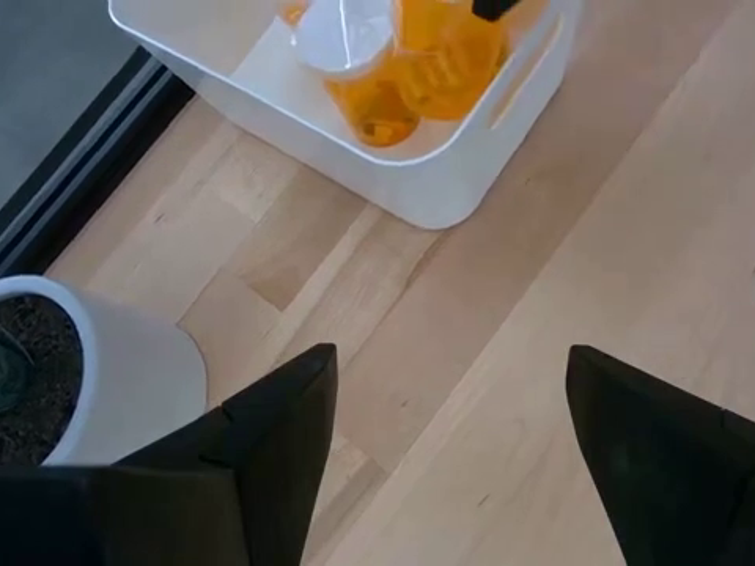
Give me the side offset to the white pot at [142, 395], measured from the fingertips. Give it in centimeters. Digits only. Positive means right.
-12.1
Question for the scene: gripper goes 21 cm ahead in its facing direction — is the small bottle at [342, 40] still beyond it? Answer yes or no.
no
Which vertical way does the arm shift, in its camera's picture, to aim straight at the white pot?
down
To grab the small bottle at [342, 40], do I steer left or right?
left
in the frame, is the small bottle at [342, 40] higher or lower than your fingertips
higher
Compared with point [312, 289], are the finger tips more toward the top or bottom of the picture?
bottom
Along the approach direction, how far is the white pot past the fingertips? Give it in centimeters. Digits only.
8.9
